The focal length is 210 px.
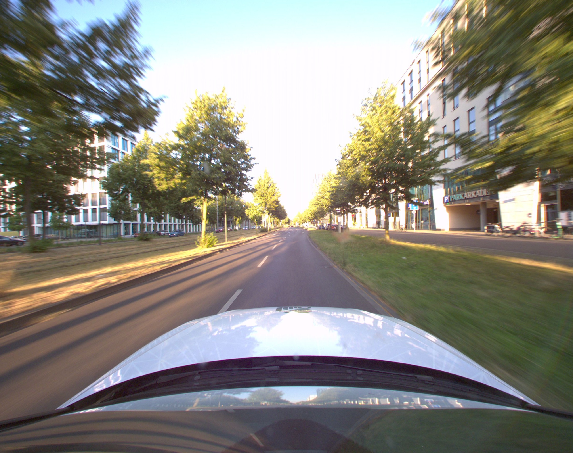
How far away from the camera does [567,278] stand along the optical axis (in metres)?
4.53

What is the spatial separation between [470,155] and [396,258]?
4089 mm

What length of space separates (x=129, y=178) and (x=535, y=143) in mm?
27369

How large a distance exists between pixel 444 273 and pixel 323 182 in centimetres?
2743

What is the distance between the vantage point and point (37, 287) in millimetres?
4808

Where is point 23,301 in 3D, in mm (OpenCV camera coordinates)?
(-4944, 1397, 3972)

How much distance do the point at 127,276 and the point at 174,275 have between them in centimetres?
123

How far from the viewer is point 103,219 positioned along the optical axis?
47.6 meters

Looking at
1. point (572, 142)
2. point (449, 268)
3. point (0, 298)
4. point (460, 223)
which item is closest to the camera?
point (572, 142)

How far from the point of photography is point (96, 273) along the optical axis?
6.68 metres

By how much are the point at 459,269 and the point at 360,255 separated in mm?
3957

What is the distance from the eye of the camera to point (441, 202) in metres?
27.3

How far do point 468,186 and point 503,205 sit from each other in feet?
67.4

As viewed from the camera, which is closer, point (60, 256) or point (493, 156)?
point (493, 156)

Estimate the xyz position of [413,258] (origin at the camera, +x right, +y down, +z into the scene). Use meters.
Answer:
(4.52, 1.21, 7.89)

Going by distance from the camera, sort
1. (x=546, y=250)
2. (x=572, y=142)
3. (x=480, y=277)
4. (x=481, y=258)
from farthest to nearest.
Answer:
(x=546, y=250) → (x=481, y=258) → (x=480, y=277) → (x=572, y=142)

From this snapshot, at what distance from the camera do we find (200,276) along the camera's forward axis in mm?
6729

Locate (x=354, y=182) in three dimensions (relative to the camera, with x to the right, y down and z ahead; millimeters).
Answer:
(3875, -2558, 13047)

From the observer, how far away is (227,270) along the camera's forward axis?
25.0 ft

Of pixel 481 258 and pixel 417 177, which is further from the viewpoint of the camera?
pixel 417 177

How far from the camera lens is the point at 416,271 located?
237 inches

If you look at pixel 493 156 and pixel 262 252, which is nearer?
pixel 493 156

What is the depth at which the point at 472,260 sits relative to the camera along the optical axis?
700cm
